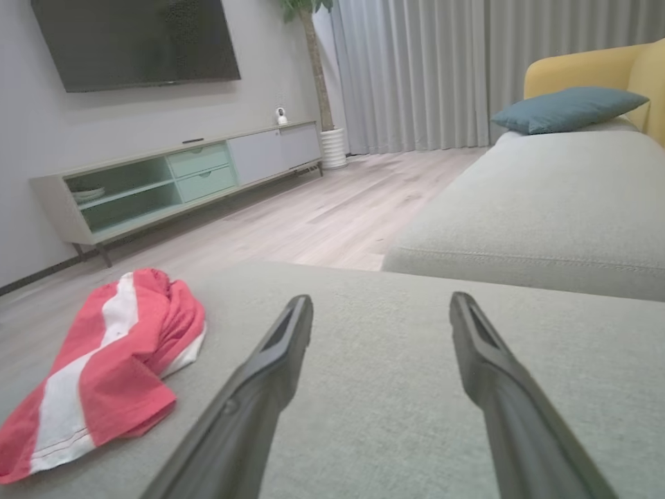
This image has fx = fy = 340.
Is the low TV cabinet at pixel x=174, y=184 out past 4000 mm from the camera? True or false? false
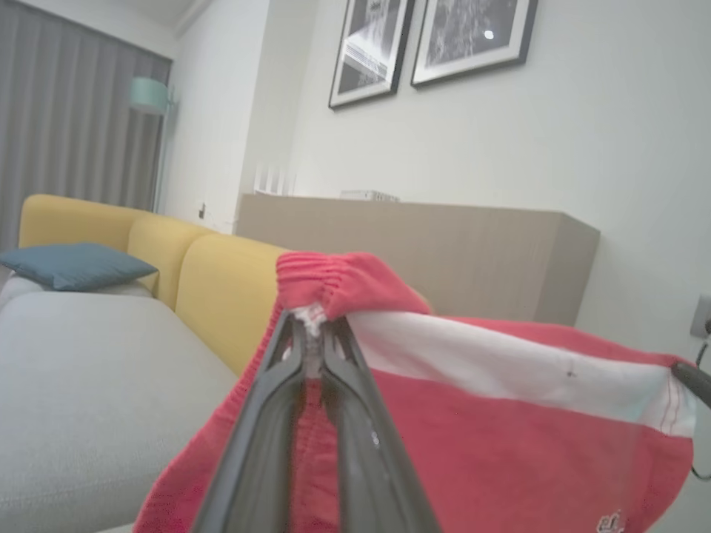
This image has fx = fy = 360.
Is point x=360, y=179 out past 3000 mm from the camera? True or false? false
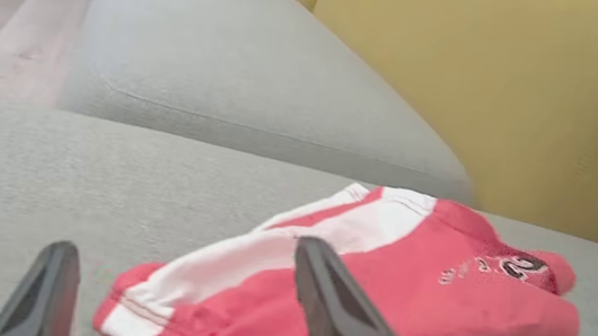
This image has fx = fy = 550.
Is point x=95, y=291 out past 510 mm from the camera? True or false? false
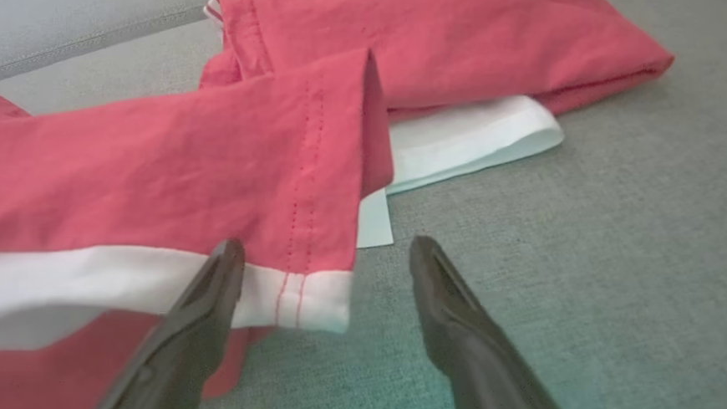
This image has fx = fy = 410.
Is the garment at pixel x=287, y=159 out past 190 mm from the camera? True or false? false
